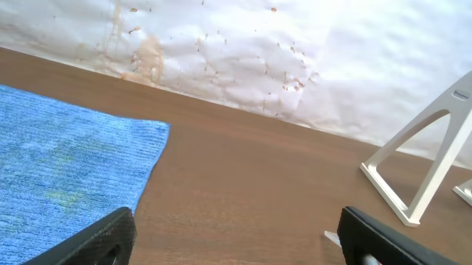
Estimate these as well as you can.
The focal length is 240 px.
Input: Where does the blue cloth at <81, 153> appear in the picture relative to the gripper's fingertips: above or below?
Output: above
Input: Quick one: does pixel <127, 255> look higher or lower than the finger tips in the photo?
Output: lower
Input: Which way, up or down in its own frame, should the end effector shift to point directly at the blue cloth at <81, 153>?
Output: down
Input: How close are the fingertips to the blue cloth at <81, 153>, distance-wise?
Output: 30.0 cm
